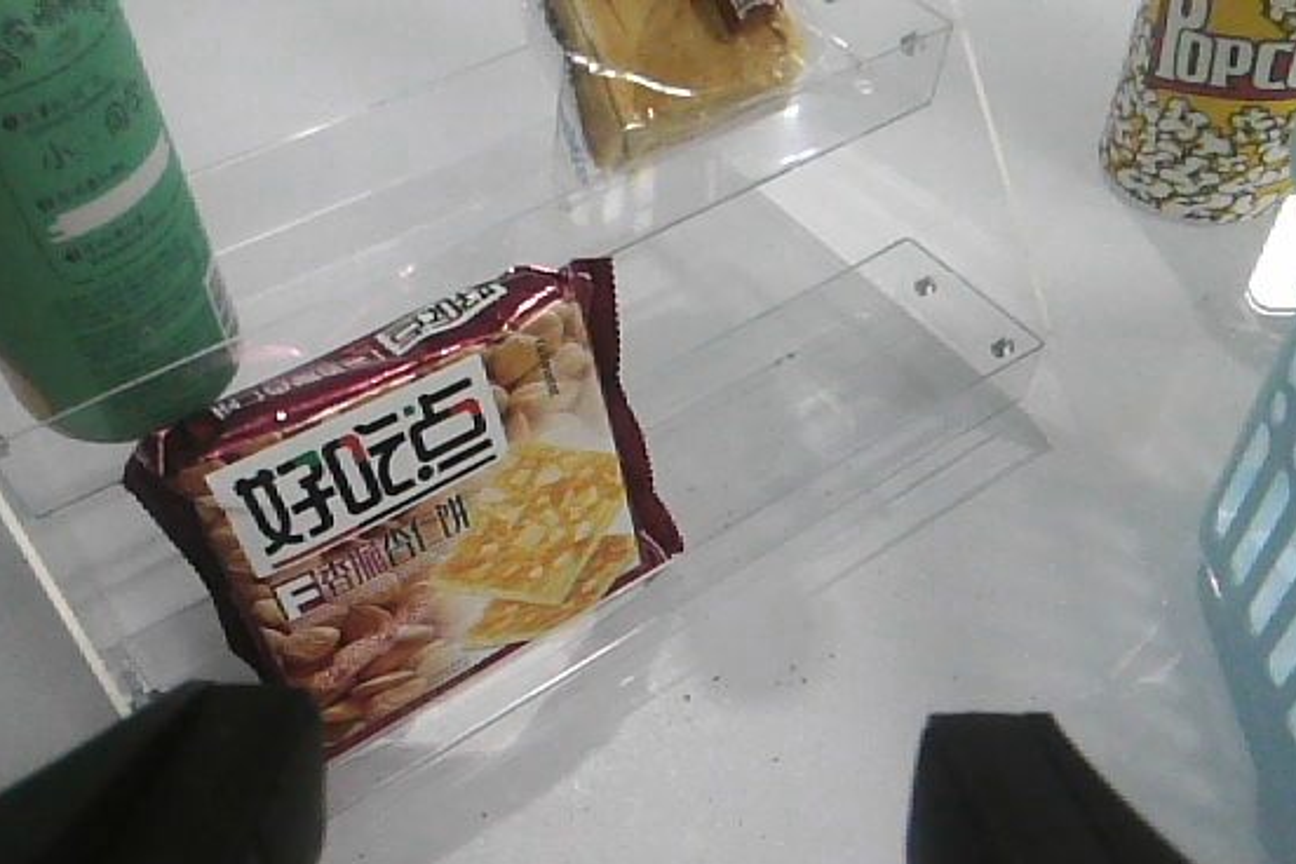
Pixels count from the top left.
The green bottle is where the glossy maroon biscuit packet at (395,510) has to end up. Which way does it move, left or right? -> left
Hey, can you tell me if the glossy maroon biscuit packet is wider than 27 cm? -> no
Which direction in the image, down or up, should the glossy maroon biscuit packet be moved toward the green bottle? -> up
